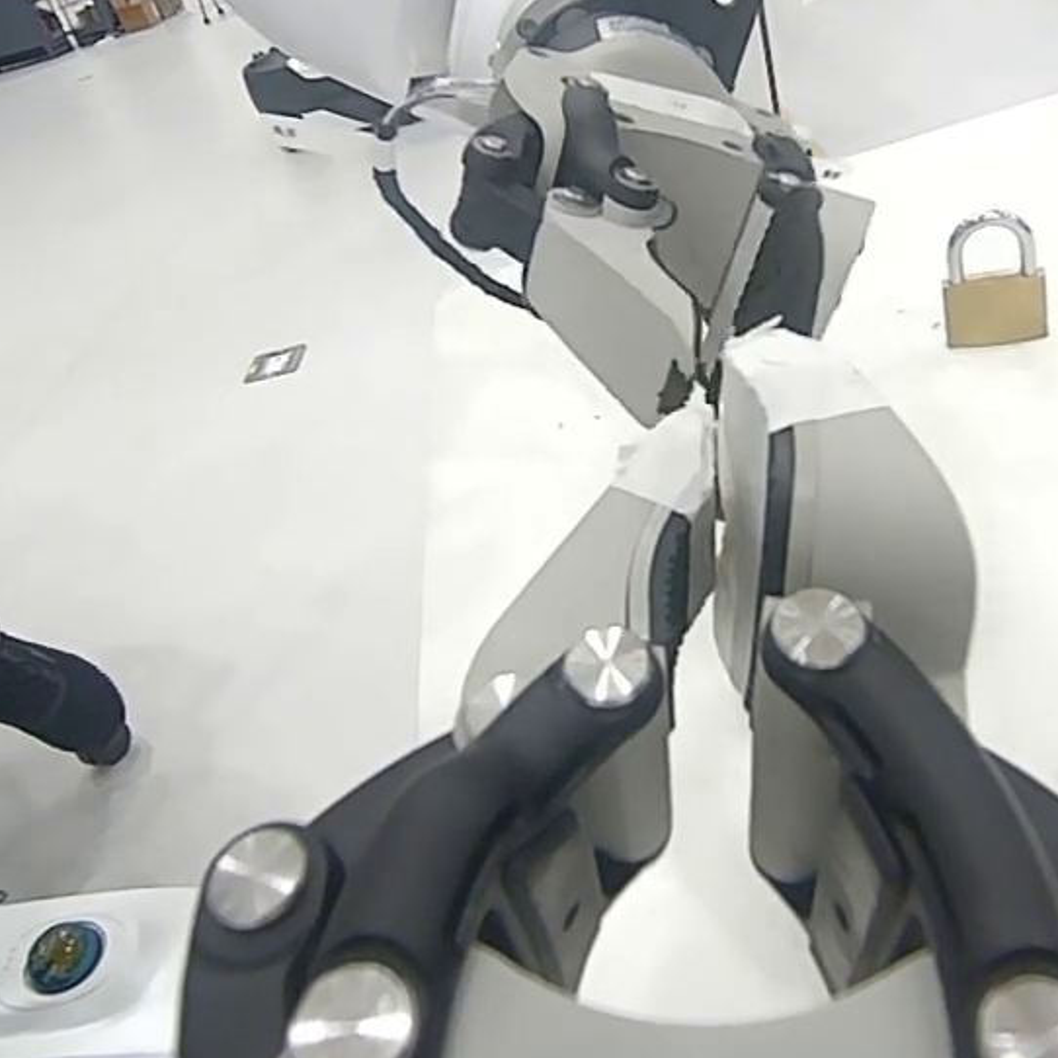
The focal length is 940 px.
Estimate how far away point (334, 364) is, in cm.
195.1
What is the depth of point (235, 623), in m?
1.348
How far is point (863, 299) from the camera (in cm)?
47.9
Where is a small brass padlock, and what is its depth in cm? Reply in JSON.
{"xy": [998, 303], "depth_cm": 41.6}
